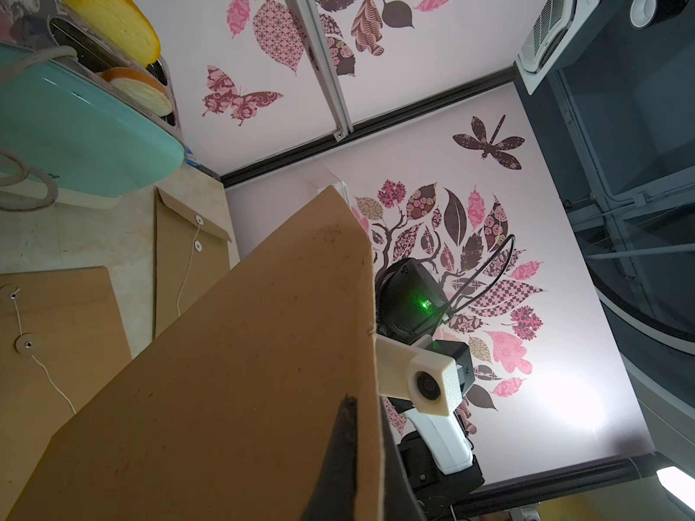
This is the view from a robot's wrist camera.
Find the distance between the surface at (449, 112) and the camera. 86.5 cm
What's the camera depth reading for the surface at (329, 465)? 6.9 cm
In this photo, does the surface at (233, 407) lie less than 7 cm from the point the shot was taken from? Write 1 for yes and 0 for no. 0
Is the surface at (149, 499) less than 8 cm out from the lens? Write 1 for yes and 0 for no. 0
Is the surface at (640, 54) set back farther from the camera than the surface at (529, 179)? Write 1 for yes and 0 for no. 1
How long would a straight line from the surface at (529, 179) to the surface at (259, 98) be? 74.7 cm
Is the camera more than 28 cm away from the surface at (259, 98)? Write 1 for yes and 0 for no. 1
